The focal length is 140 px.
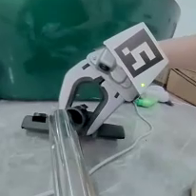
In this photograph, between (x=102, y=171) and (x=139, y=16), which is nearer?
(x=102, y=171)

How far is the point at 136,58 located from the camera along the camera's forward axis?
0.219 metres

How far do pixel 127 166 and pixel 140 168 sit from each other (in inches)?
1.33

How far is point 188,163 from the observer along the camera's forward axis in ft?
1.197

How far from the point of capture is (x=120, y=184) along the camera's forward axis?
241 mm

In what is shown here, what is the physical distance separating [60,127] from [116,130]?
10.22 inches

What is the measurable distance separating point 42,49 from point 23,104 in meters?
0.215

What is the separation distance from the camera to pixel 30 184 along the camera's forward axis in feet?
0.646

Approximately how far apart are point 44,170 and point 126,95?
20.6cm

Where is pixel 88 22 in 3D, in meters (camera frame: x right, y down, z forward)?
(-0.026, -0.257, 0.492)

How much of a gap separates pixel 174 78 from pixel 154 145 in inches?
58.51

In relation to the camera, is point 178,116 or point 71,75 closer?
point 71,75

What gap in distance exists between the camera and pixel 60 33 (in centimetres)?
47.1

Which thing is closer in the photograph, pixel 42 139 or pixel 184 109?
pixel 42 139

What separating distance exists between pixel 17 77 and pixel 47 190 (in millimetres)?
425

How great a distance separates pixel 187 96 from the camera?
1512mm

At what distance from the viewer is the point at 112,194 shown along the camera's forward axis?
0.701 ft

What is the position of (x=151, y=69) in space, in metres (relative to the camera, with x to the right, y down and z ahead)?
(0.079, -0.044, 0.218)

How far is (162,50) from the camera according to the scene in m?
0.209

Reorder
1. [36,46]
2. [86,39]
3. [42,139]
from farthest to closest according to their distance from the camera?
[86,39] → [36,46] → [42,139]

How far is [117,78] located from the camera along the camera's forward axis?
24.7 centimetres

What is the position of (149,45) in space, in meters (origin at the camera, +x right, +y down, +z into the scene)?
(0.074, -0.078, 0.211)

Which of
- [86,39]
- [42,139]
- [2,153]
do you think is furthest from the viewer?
[86,39]
